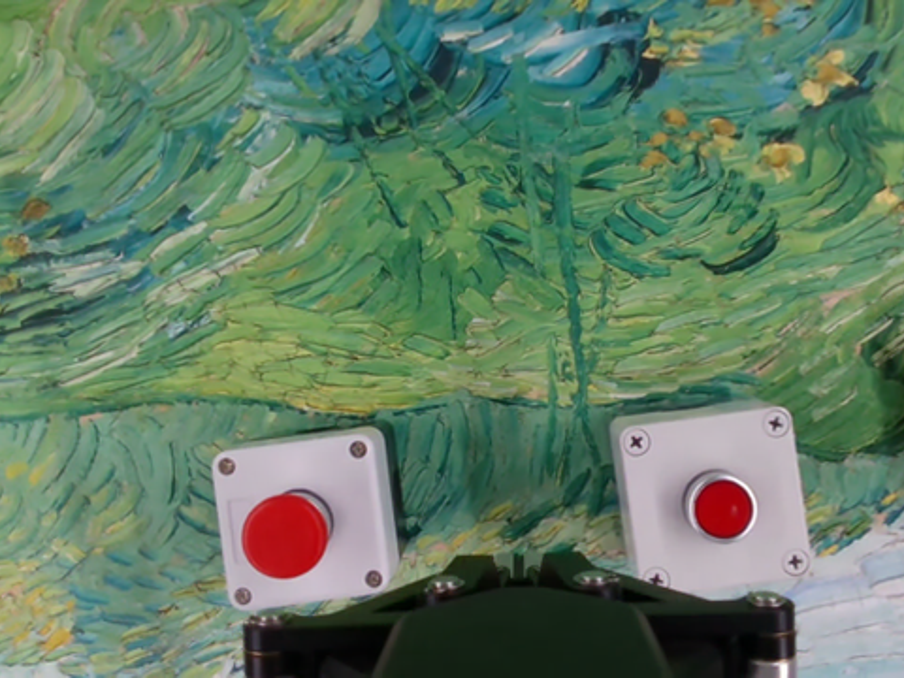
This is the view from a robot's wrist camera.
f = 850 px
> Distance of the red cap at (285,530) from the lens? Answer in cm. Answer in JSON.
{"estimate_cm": 34.9}
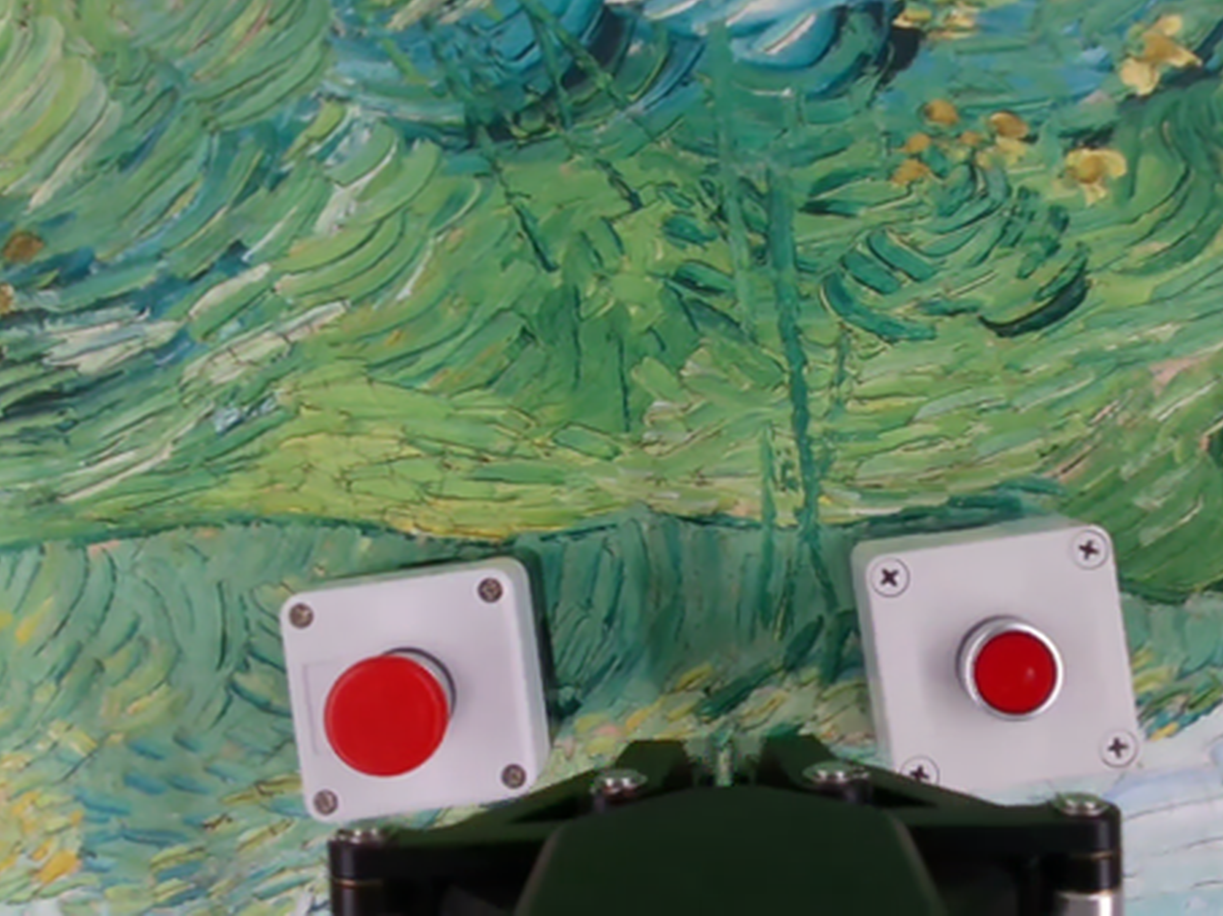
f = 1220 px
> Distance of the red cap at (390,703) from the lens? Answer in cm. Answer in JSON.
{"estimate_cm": 34.8}
